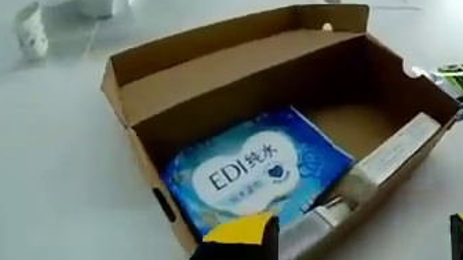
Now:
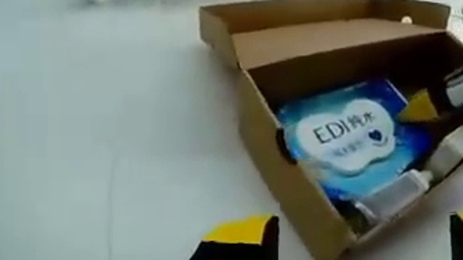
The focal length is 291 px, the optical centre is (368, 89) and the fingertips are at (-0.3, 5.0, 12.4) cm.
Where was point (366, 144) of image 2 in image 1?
[265, 183]
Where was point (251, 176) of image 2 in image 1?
[161, 227]
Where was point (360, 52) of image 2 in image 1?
[263, 78]
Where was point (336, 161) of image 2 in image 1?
[233, 207]
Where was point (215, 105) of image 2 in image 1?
[128, 156]
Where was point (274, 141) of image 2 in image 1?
[157, 199]
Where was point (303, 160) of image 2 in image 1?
[199, 210]
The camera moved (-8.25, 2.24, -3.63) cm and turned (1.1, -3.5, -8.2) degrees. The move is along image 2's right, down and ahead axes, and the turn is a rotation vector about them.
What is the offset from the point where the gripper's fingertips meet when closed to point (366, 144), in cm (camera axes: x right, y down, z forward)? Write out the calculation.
In image 1: (265, 183)
Lens distortion: too large to triangulate
Depth: about 28.7 cm
Right of the camera = (x - centre x) * depth / focal length = (366 - 368) * 28.7 / 291 = -0.2 cm
Down from the camera = (y - centre y) * depth / focal length = (144 - 89) * 28.7 / 291 = 5.4 cm
From the fingertips = (right, down, depth) - fingertips = (-0.2, 5.4, 28.7) - (-0.3, 5.0, 12.4) = (0.1, 0.4, 16.3) cm
Is that point where the fingertips would close? no
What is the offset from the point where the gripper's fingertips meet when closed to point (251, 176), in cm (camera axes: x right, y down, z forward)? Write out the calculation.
In image 1: (161, 227)
Lens distortion: too large to triangulate
Depth: about 24.5 cm
Right of the camera: about -10.8 cm
Down from the camera: about 8.1 cm
From the fingertips = (right, down, depth) - fingertips = (-10.8, 8.1, 24.5) - (-0.3, 5.0, 12.4) = (-10.5, 3.1, 12.1) cm
Is that point where the fingertips would close? no
